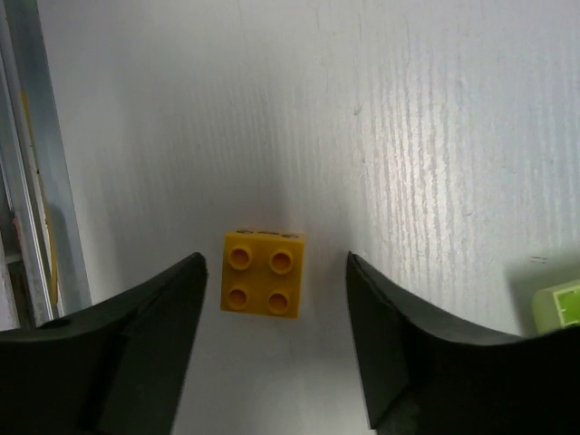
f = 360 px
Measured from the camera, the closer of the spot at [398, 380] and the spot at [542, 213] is the spot at [398, 380].
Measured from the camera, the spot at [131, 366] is 82 millimetres away.
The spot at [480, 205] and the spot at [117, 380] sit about 142 millimetres from each other.
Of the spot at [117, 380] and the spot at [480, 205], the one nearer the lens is the spot at [117, 380].
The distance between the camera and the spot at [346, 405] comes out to 163 millimetres.
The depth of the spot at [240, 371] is 166 millimetres.
